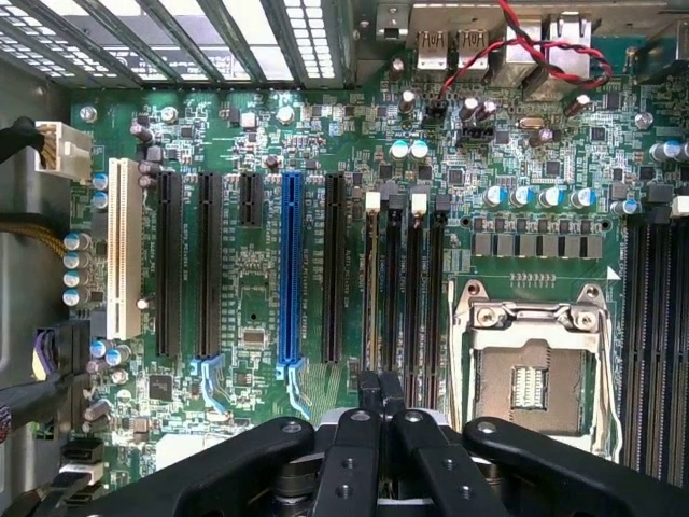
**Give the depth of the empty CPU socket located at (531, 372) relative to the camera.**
Roughly 7.9 inches

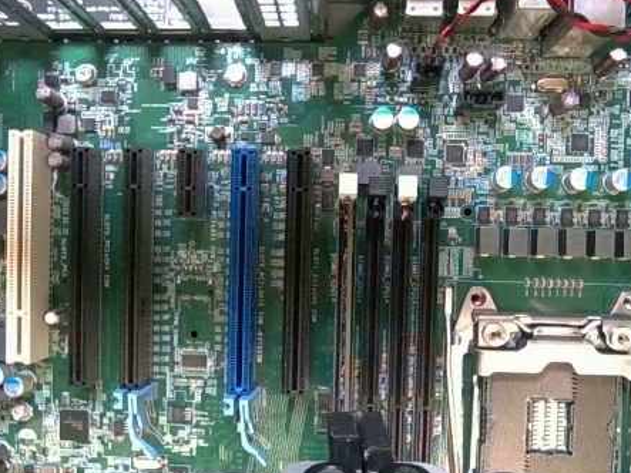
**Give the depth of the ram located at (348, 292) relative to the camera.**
Roughly 8.1 inches

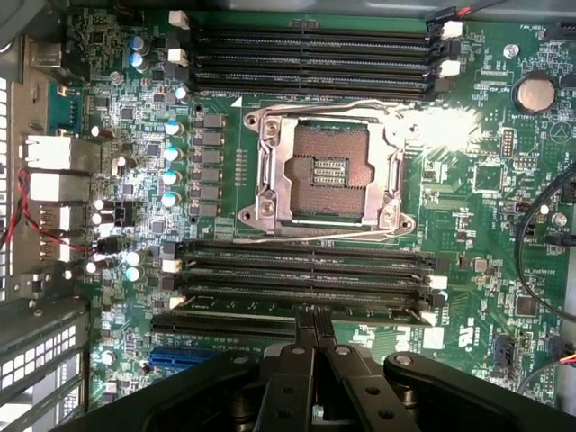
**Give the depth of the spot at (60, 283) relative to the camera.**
Roughly 8.3 inches

